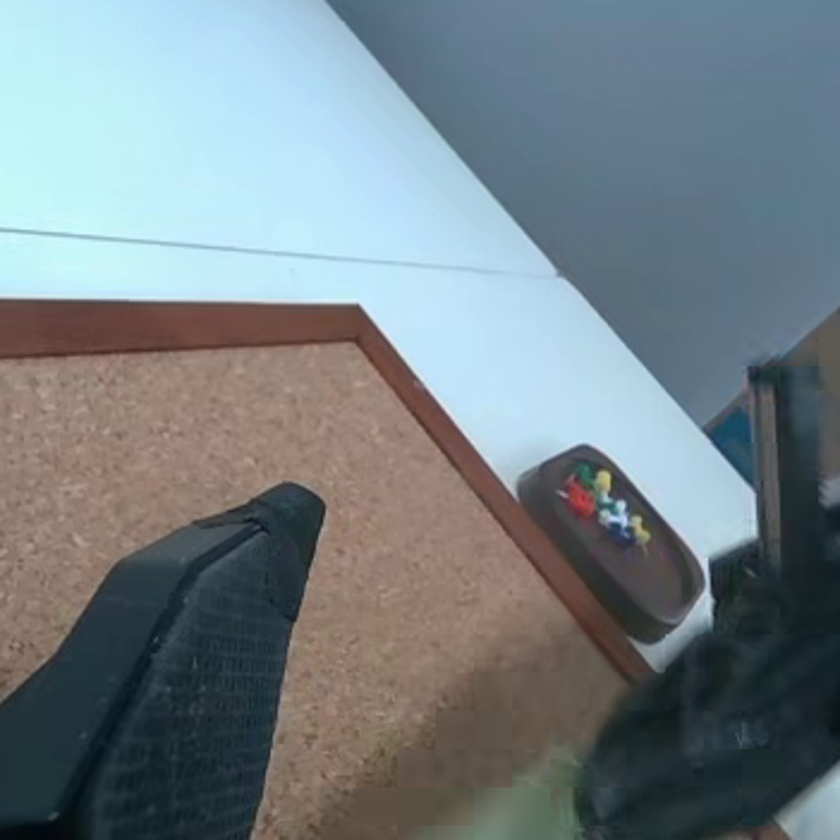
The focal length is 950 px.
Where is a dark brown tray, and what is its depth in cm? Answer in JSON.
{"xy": [649, 585], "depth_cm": 39.2}
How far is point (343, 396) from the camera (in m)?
0.324
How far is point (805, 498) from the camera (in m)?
0.181
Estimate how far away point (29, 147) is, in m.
0.314
